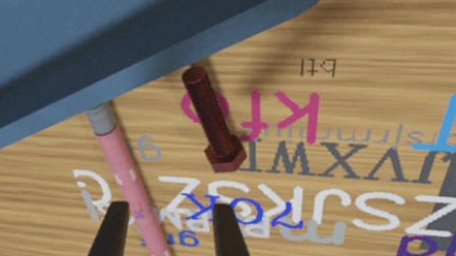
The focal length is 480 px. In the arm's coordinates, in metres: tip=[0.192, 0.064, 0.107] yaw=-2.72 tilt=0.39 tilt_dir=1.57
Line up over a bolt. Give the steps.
Bolt: at (213, 123)
Going straight down, the gripper lands at: (195, 105)
Gap right in the picture: about 0.007 m
Gap up in the picture: about 0.003 m
Picture right, in the arm's axes = (cos(yaw), sin(yaw)) = (cos(-2.72), sin(-2.72)) = (-0.912, -0.409)
Picture up, in the arm's axes = (-sin(yaw), cos(yaw)) = (0.409, -0.912)
Move = gap right * picture right + gap up * picture up = 0.007 * (-0.912, -0.409) + 0.003 * (0.409, -0.912) = (-0.005, -0.006) m
New position = tip + move = (0.192, 0.064) + (-0.005, -0.006) = (0.187, 0.058) m
Distance to move = sqrt((-0.005)^2 + (-0.006)^2) = 0.008 m
Lined up before the move (within 0.02 m)? 0.008 < 0.02, so yes
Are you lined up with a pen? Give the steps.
Pen: at (133, 192)
Going straight down, the gripper lands at: (195, 105)
Gap right in the picture: about -0.021 m
Gap up in the picture: about -0.043 m
Picture right, in the arm's axes = (cos(yaw), sin(yaw)) = (cos(-2.72), sin(-2.72)) = (-0.912, -0.409)
Picture up, in the arm's axes = (-sin(yaw), cos(yaw)) = (0.409, -0.912)
Move = gap right * picture right + gap up * picture up = -0.021 * (-0.912, -0.409) + (-0.043) * (0.409, -0.912) = (0.002, 0.048) m
New position = tip + move = (0.192, 0.064) + (0.002, 0.048) = (0.194, 0.112) m
Distance to move = sqrt(0.002^2 + 0.048^2) = 0.048 m
Lined up (within 0.02 m)? 0.048 >= 0.02, so no
